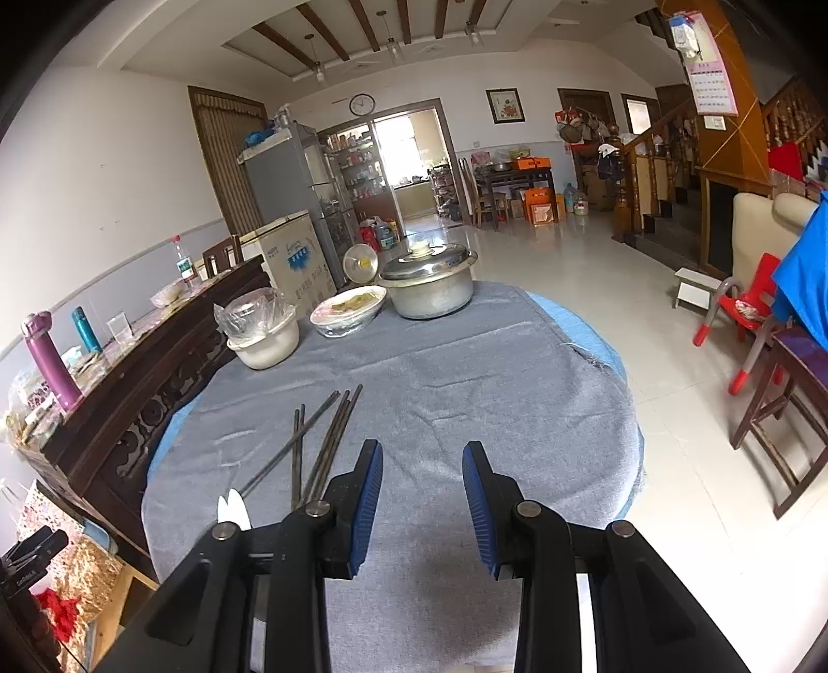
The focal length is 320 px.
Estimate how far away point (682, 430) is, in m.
0.842
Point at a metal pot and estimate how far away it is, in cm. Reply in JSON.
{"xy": [429, 281], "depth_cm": 57.1}
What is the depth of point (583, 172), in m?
3.693
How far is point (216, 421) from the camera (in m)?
0.527
